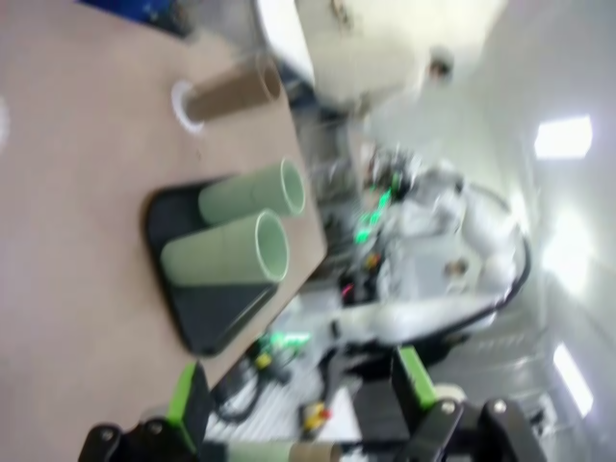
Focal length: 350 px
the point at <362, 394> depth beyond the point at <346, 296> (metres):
1.25
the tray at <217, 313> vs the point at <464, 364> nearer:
tray at <217, 313>
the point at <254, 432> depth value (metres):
0.79
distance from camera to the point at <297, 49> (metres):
1.37
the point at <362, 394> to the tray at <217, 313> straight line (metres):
4.01
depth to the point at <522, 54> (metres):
2.74
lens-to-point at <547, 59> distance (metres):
2.31
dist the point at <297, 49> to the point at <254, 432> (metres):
1.44
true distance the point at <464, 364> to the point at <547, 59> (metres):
3.58
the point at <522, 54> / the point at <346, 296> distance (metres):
3.01
